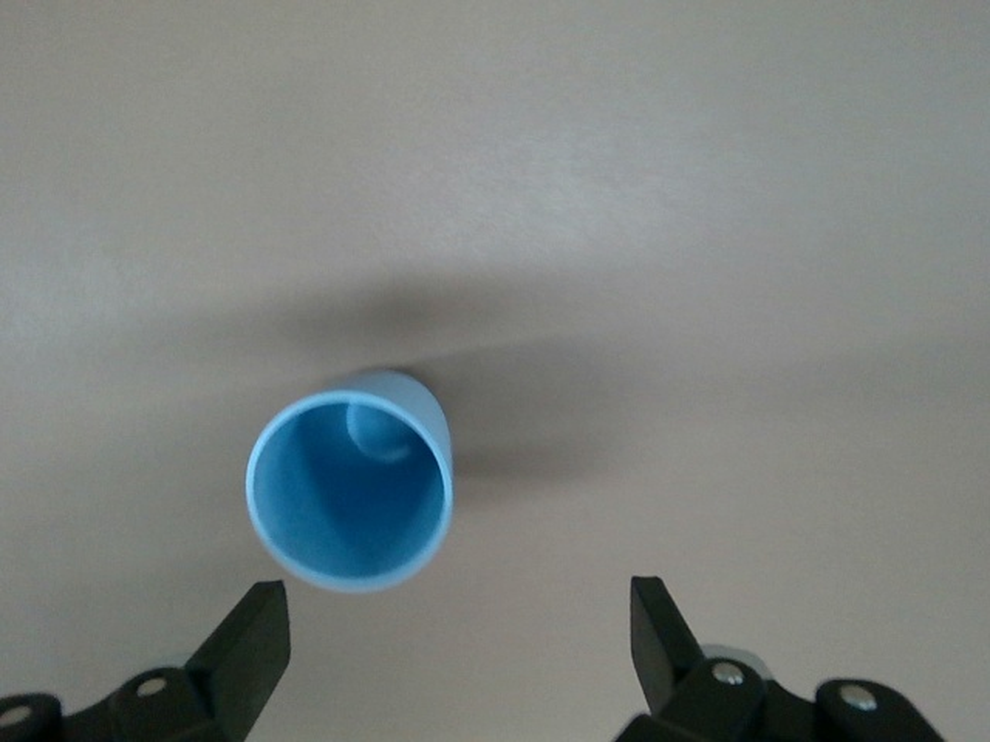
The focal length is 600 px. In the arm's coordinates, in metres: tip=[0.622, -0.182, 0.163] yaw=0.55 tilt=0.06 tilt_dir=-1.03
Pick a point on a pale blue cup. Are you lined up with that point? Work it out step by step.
Pale blue cup: pixel (351, 464)
Going straight down, the gripper lands at: (475, 430)
Error right in the picture ~ -0.066 m
Error up in the picture ~ -0.016 m
Picture right, in the arm's axes = (cos(yaw), sin(yaw)) = (cos(0.55), sin(0.55)) = (0.853, 0.523)
Picture up, in the arm's axes = (-sin(yaw), cos(yaw)) = (-0.523, 0.853)
Move = error right * picture right + error up * picture up = -0.066 * (0.853, 0.523) + (-0.016) * (-0.523, 0.853) = (-0.048, -0.048) m
New position = tip + move = (0.622, -0.182) + (-0.048, -0.048) = (0.574, -0.230) m
Distance to move = sqrt((-0.048)**2 + (-0.048)**2) = 0.068 m
Lined up (within 0.02 m)? 0.068 >= 0.02, so no
